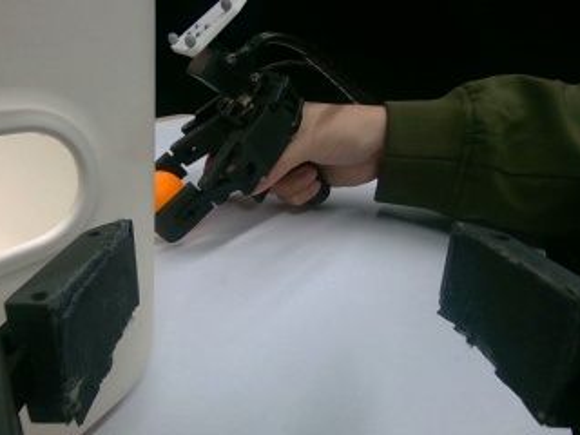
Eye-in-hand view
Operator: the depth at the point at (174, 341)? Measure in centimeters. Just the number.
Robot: 18.6
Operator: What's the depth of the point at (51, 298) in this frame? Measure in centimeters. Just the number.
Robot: 5.7
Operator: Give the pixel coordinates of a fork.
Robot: not in the image
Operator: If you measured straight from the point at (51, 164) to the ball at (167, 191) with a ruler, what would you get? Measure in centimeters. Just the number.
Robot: 10.5
